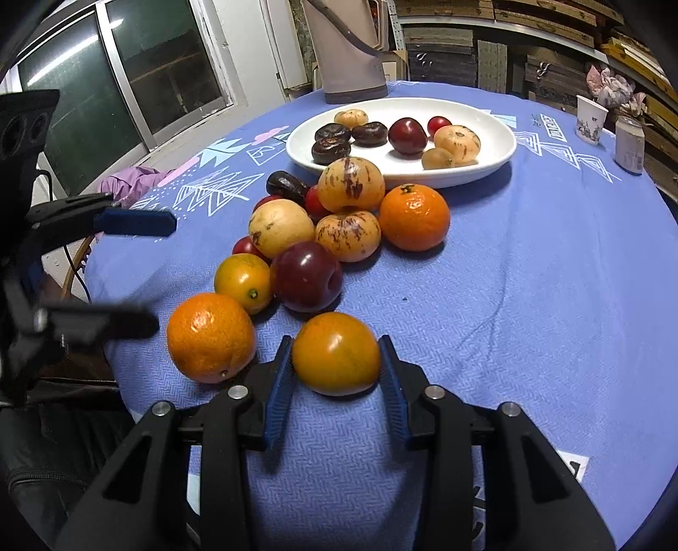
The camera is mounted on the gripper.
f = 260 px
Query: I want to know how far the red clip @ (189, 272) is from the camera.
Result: This image doesn't seem to have a red clip in it.
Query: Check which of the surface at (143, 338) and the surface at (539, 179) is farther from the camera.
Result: the surface at (539, 179)
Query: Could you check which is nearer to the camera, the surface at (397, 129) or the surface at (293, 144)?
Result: the surface at (397, 129)
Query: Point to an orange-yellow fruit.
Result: (336, 352)
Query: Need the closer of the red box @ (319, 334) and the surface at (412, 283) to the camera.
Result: No red box in view, so I can't say.
